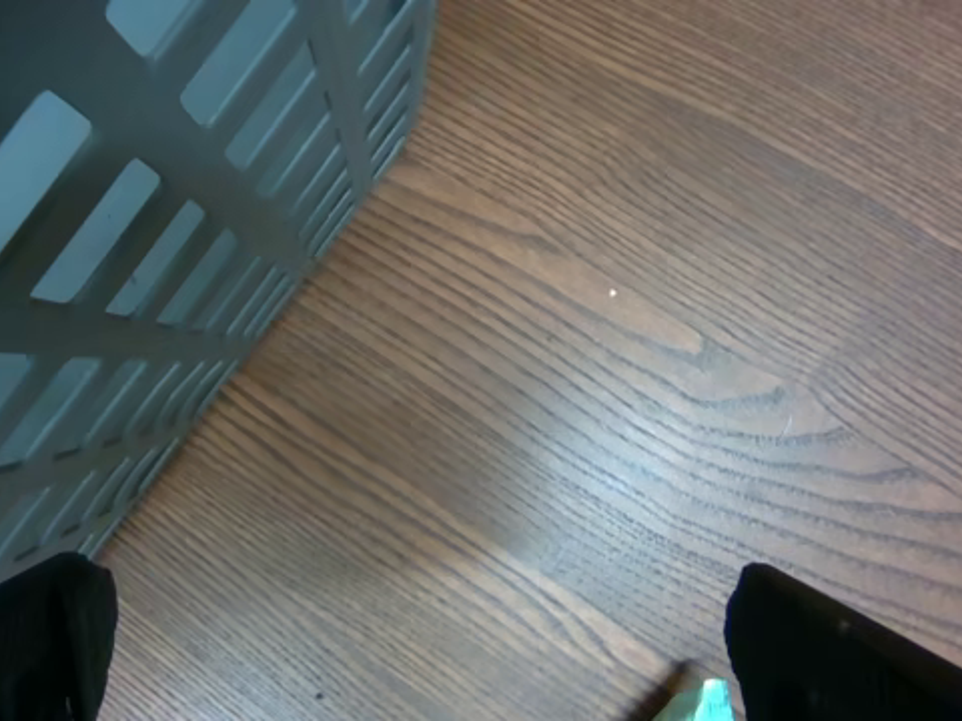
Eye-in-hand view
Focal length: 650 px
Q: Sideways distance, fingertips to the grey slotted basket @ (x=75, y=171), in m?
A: 0.050m left
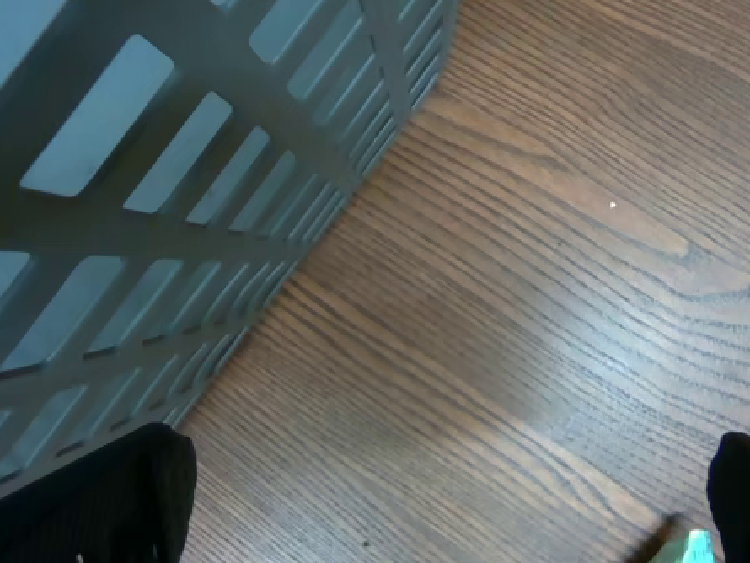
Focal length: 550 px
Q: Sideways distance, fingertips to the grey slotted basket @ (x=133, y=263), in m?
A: 0.072m left
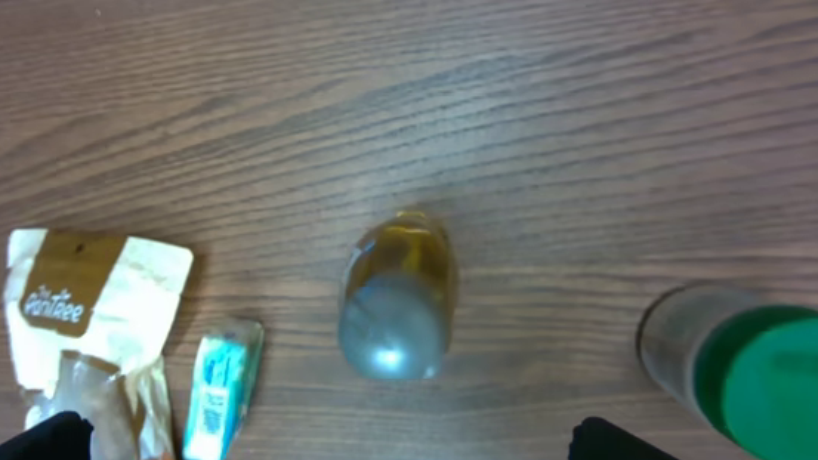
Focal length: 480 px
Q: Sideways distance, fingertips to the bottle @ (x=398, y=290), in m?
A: 0.016m right
